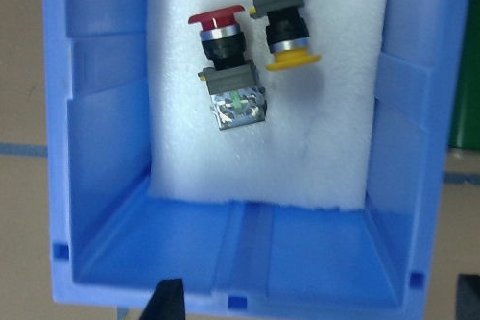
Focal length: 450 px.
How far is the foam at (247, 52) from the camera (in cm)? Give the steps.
Physical size ≈ 16.3 cm
Edges: (148, 52), (378, 52)
Size in pixels = 378 − 148 = 230 px
Distance = focal length × physical size ÷ size in pixels = 450 × 16.3 ÷ 230 = 31.9 cm
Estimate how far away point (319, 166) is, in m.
0.331
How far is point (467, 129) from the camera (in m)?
0.289
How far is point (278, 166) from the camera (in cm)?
33.1
